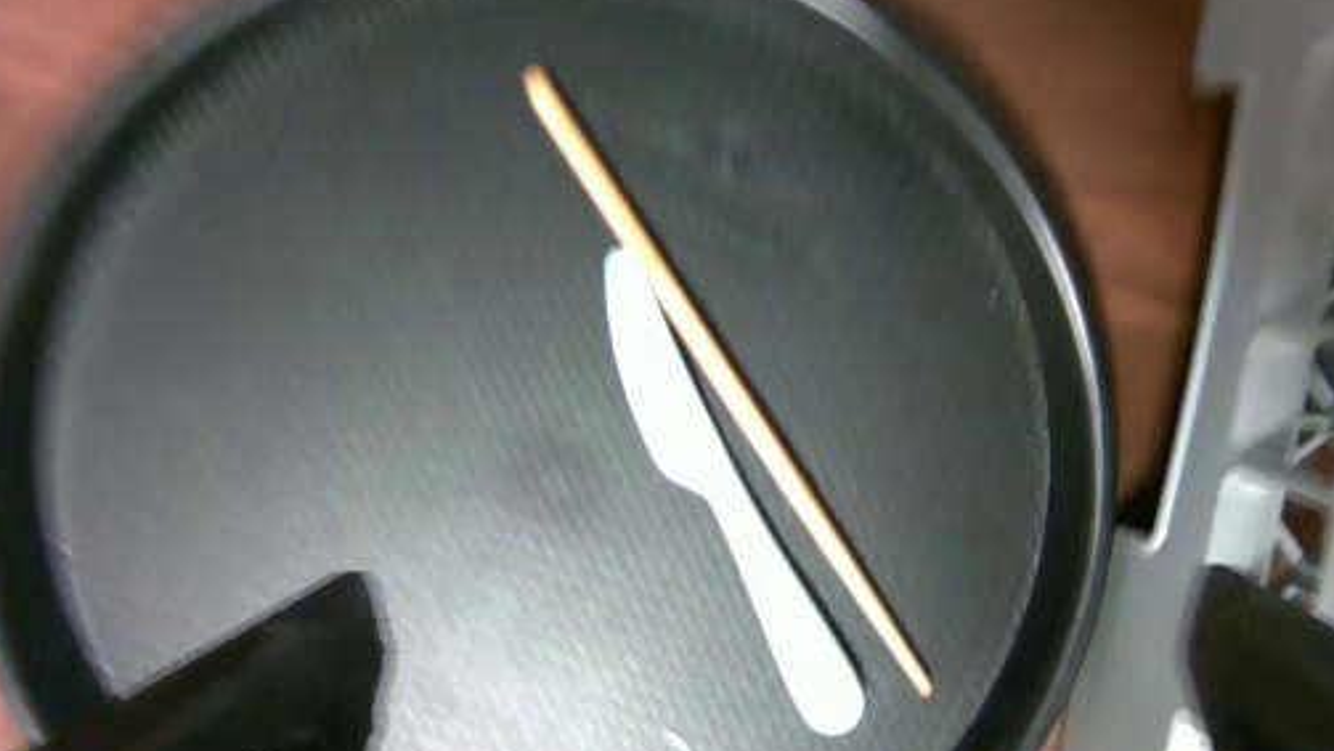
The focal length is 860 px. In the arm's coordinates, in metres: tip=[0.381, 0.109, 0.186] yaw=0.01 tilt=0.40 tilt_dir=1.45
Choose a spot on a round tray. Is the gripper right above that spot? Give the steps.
Round tray: at (295, 396)
Going straight down, the gripper lands at: (757, 413)
Gap right in the image ≈ -0.152 m
Gap up in the image ≈ 0.006 m
Image right, in the arm's axes = (cos(yaw), sin(yaw)) = (cos(0.01), sin(0.01)) = (1.000, 0.010)
Image up, in the arm's axes = (-sin(yaw), cos(yaw)) = (-0.010, 1.000)
Move = gap right × image right + gap up × image up = -0.152 × (1.000, 0.010) + 0.006 × (-0.010, 1.000) = (-0.152, 0.004) m
Goal = tip + move = (0.381, 0.109) + (-0.152, 0.004) = (0.229, 0.113) m
Length of the move = √((-0.152)² + 0.004²) = 0.152 m
Lined up (within 0.02 m)? 0.152 ≥ 0.02, so no
